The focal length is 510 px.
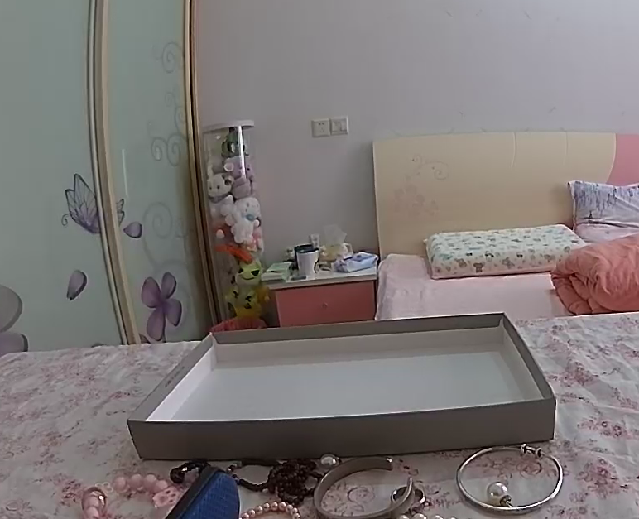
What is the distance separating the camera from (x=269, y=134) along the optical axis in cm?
247.5

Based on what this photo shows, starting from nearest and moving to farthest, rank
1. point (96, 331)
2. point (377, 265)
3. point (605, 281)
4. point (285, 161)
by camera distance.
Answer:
point (605, 281), point (96, 331), point (377, 265), point (285, 161)

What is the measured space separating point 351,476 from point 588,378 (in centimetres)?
23.5

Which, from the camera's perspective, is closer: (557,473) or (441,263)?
(557,473)

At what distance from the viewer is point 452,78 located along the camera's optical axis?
229.8cm

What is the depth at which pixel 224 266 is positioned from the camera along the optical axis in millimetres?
2483

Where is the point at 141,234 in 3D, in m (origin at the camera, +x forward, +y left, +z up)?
(1.962, 0.720, 0.112)

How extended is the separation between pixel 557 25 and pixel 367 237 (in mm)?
1443

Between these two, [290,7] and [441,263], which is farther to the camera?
[290,7]

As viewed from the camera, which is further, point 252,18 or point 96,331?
point 252,18

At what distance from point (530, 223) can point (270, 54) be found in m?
1.522

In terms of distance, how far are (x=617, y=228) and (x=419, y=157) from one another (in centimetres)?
97.8

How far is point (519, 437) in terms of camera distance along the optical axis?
321 mm

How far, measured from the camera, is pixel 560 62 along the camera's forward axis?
2.193 m

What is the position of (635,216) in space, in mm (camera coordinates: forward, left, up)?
(2057, -1449, 239)

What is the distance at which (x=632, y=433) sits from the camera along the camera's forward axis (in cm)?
30.4

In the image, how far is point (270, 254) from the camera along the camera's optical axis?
257.4 cm

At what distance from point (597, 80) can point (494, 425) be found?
245.3cm

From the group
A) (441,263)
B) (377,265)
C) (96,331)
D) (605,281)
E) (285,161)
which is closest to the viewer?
(605,281)

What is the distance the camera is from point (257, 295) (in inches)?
92.98

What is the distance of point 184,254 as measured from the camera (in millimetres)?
2342

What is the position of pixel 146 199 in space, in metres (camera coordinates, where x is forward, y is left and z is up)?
(2.013, 0.721, 0.252)

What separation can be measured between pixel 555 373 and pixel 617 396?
0.072m
